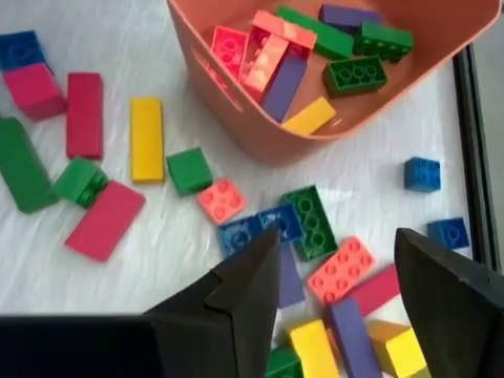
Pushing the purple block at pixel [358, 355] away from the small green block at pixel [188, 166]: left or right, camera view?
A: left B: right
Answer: B
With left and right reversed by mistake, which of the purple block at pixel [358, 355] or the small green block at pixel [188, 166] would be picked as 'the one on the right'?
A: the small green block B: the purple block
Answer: A
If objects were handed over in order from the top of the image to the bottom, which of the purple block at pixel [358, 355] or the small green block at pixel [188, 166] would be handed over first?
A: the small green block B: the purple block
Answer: A
